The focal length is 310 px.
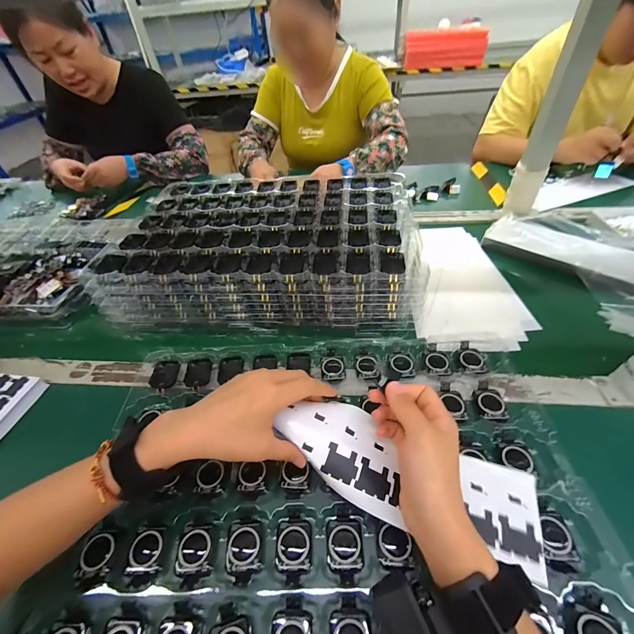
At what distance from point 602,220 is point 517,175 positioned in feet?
0.622

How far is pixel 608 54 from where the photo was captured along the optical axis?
30.10 inches

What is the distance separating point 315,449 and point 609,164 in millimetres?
942

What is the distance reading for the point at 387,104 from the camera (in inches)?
32.39

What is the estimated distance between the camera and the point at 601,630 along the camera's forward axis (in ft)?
0.788

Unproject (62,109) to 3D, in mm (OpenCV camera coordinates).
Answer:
(-748, -609, 902)

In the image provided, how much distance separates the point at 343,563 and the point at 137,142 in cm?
131.1

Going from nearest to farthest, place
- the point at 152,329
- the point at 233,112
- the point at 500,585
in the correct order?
the point at 500,585 < the point at 152,329 < the point at 233,112

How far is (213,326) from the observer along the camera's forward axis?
492mm

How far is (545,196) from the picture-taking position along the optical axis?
730mm

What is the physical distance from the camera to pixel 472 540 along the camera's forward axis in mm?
208

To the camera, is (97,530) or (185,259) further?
(185,259)

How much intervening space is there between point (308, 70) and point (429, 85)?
195.3 cm

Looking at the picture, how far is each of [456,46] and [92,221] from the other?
2479 millimetres

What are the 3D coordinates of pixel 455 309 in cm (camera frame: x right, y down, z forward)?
(22.5, -1.2, 50.1)

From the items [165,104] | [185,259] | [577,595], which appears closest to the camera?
[577,595]

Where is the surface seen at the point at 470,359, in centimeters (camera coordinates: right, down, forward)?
(20.5, 5.7, 41.2)

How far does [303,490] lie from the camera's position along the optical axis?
1.034 ft

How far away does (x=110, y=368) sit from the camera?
45.9cm

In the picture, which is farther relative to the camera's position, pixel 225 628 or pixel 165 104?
pixel 165 104

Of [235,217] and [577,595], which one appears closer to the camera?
[577,595]

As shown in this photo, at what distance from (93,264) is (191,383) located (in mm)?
243

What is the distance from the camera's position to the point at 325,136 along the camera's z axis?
0.902 m
